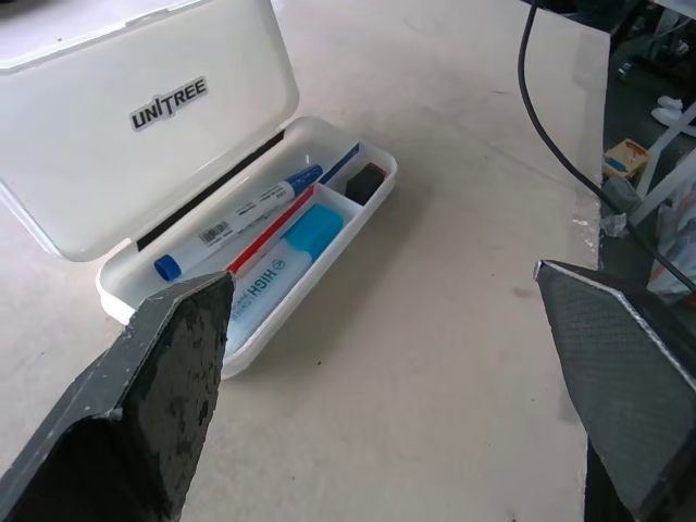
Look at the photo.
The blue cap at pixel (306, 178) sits 278 mm from the camera.
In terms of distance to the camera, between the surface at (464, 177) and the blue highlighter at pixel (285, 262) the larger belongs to the surface at (464, 177).
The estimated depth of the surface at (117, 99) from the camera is 206 mm.
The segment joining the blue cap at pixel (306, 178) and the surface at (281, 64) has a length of 86 mm.
